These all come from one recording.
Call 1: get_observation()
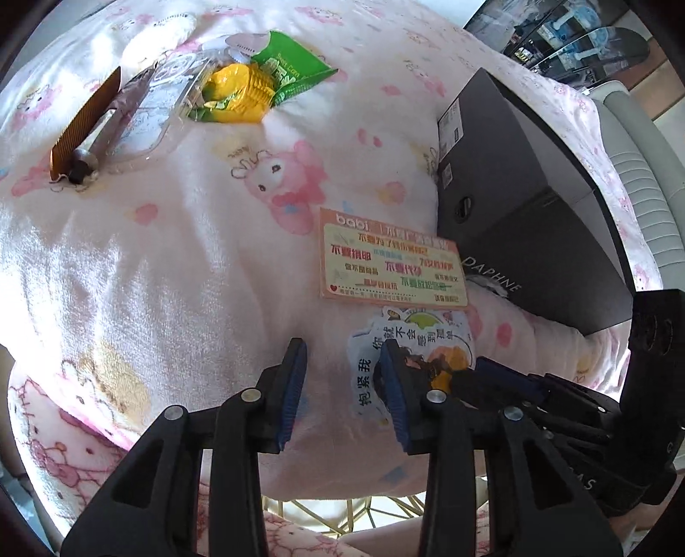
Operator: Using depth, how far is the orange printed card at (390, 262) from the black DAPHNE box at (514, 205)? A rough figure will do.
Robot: 87 mm
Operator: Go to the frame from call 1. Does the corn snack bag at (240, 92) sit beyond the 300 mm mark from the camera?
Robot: no
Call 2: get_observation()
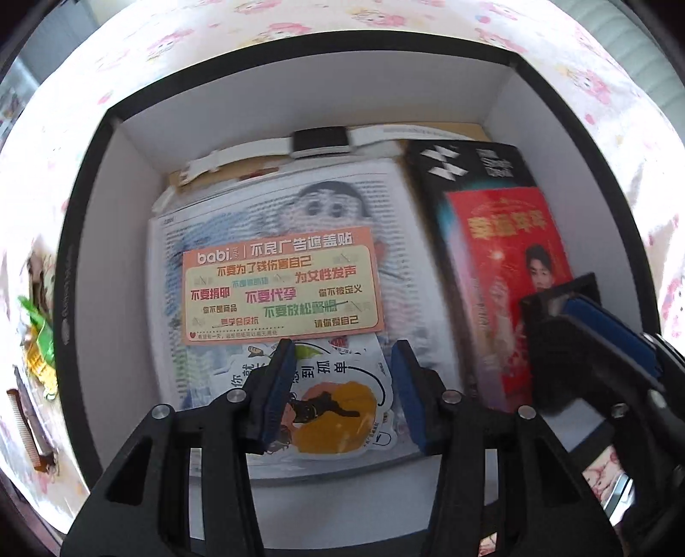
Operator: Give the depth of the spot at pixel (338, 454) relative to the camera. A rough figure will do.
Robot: 113 mm
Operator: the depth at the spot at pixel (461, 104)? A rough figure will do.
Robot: 162 mm
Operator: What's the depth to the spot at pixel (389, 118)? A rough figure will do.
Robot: 175 mm
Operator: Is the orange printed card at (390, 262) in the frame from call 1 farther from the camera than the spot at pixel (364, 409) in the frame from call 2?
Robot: yes
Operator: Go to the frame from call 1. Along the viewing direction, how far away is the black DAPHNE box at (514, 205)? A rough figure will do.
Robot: 132 mm
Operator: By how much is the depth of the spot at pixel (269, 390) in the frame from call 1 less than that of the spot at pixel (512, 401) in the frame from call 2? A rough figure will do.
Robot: 31 mm
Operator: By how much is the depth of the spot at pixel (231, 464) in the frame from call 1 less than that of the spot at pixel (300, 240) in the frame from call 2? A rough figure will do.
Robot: 86 mm
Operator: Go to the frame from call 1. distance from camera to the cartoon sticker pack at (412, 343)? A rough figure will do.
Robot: 138 mm
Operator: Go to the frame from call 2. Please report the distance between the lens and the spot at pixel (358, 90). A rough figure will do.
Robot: 144 mm
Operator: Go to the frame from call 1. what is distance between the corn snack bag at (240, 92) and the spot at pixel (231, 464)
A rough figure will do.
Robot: 240 mm
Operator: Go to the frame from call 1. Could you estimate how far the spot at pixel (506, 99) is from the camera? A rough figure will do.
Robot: 227 mm
